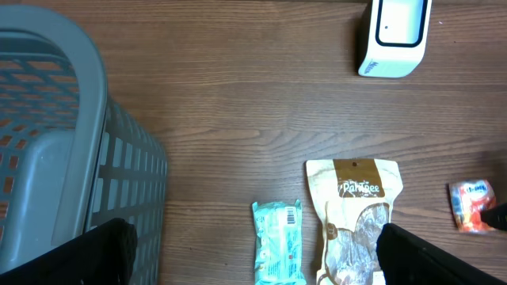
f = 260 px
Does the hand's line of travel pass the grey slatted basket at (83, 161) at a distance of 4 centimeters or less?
No.
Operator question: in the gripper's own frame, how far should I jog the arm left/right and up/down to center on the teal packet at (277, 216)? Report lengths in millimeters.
Shift 35 millimeters right and 202 millimeters down.
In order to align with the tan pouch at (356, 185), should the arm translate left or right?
Right for the tan pouch at (356, 185).
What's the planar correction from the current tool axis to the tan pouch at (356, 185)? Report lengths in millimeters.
Shift 155 millimeters right and 157 millimeters down.
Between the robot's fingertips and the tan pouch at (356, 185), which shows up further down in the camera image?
The robot's fingertips are further down in the camera image.
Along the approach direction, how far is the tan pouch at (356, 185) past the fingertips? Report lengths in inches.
9.9 inches from the fingertips.
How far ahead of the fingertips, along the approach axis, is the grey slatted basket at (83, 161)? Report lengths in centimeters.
The grey slatted basket at (83, 161): 4.3 centimeters.
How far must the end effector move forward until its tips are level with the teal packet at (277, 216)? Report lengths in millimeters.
Approximately 235 millimeters.
